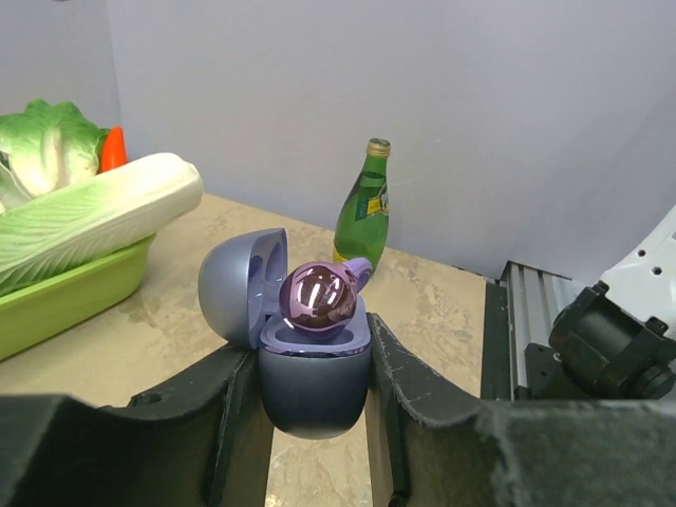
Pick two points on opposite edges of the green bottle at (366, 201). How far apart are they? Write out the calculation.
Physical size ≈ 5.2 cm
Edge pixels: (347, 197), (387, 207)
Apparent size = √((387 - 347)² + (207 - 197)²) = 41 px
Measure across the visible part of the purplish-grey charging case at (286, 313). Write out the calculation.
Physical size ≈ 5.3 cm
Edge pixels: (236, 236), (356, 421)
Apparent size = √((356 - 236)² + (421 - 236)²) = 221 px
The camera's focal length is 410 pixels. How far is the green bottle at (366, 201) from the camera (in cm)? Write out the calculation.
Depth = focal length · physical size / apparent size = 410 · 5.2 / 41 = 52.0 cm
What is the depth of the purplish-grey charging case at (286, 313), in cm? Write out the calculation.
Depth = focal length · physical size / apparent size = 410 · 5.3 / 221 = 9.8 cm
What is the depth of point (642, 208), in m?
0.55
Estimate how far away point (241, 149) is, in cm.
69.9
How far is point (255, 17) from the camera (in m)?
0.59
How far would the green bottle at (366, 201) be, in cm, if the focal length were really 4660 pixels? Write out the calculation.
Depth = focal length · physical size / apparent size = 4660 · 5.2 / 41 = 591.0 cm
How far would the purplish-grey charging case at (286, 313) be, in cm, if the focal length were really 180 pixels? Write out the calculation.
Depth = focal length · physical size / apparent size = 180 · 5.3 / 221 = 4.3 cm
